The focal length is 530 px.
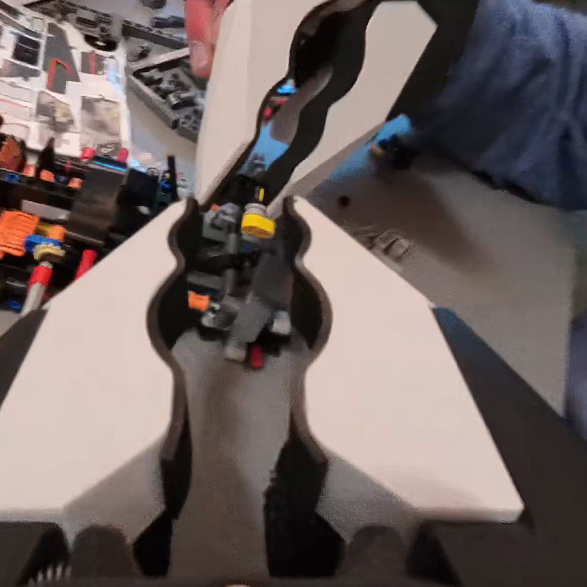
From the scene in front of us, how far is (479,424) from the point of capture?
77 millimetres

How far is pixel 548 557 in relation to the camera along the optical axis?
0.063m

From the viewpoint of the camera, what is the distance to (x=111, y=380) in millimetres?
78

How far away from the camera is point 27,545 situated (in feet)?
0.192

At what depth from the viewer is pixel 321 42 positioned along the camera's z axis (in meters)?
0.203

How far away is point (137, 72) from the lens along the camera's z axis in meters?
0.340

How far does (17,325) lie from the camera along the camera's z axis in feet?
0.283
